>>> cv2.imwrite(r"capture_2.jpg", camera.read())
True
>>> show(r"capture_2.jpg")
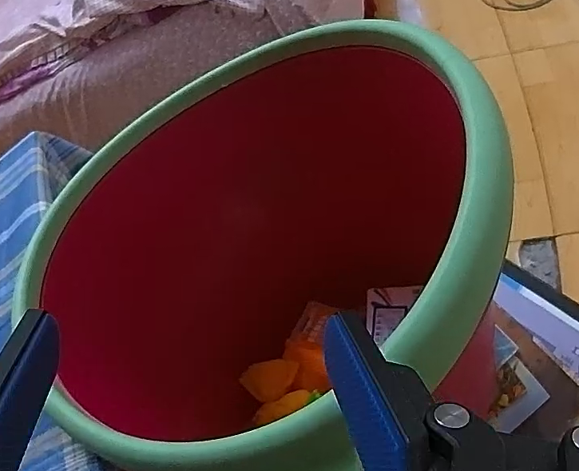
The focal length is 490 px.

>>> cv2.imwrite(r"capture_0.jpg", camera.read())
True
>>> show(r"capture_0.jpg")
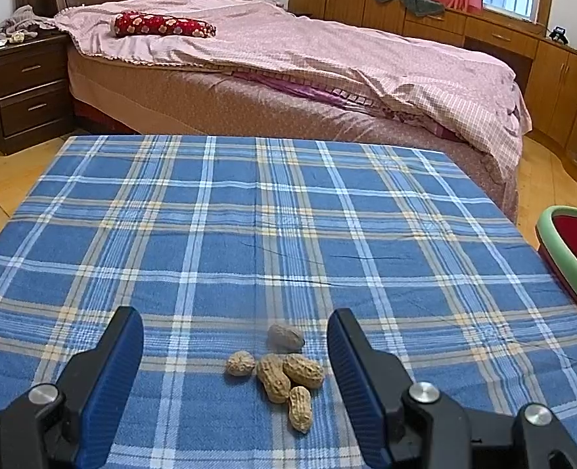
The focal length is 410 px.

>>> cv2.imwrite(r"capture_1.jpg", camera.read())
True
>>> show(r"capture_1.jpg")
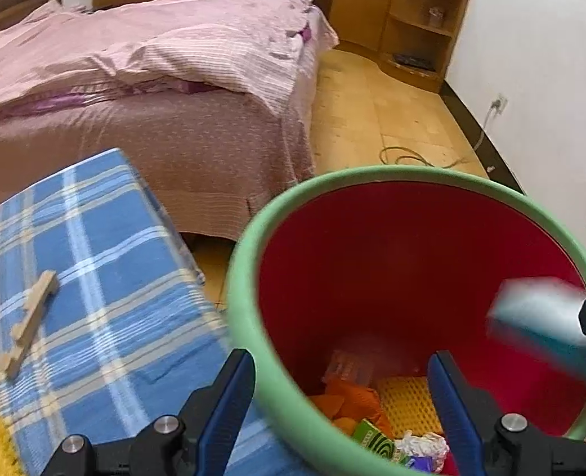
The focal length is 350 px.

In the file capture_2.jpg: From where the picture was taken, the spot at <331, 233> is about 37.0 centimeters away.
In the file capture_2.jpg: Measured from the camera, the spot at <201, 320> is 35.8 centimeters away.
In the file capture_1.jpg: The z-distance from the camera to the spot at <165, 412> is 14.6 centimeters.
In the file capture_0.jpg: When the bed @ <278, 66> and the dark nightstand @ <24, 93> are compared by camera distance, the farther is the dark nightstand.
